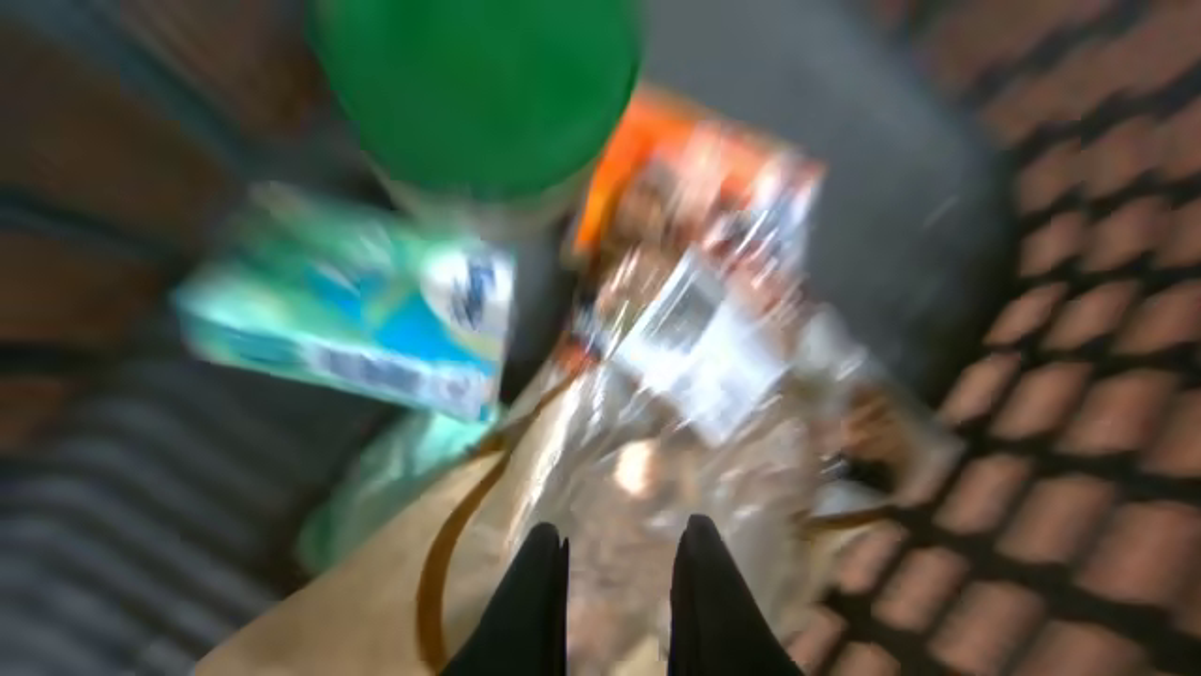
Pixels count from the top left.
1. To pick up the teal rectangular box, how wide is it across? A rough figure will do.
0.05 m
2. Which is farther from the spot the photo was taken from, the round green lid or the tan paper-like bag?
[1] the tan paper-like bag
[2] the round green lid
1
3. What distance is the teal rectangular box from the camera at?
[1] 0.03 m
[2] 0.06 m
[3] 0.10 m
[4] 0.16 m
4
